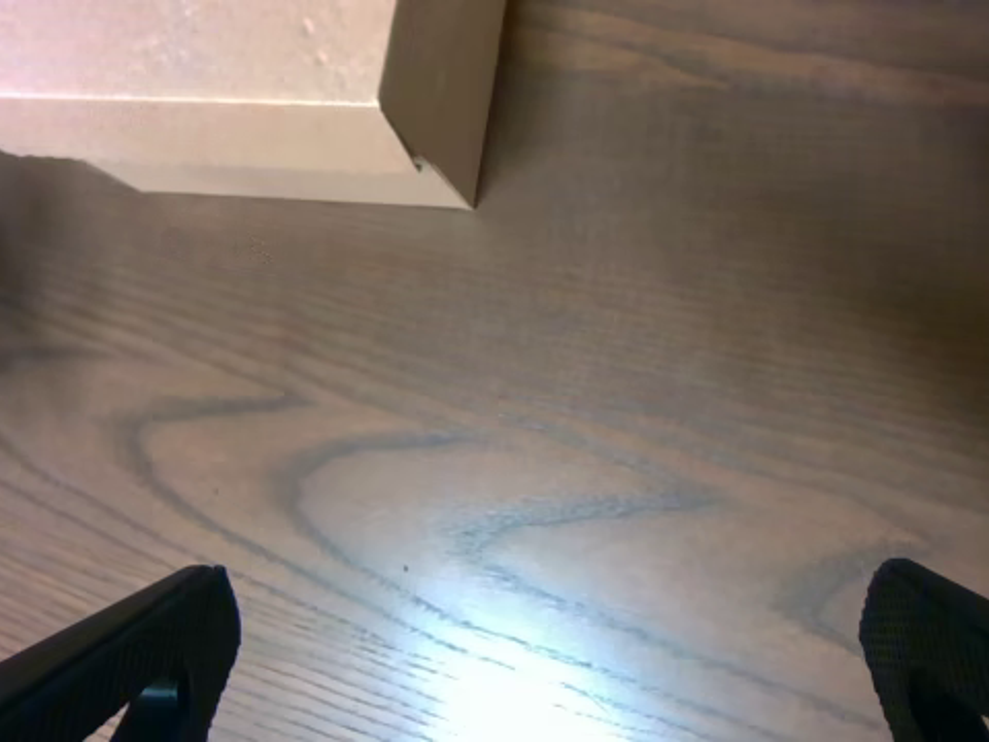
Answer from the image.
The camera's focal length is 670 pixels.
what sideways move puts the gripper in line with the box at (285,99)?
left: 8.7 centimeters

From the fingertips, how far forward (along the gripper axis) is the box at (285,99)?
16.7 centimeters

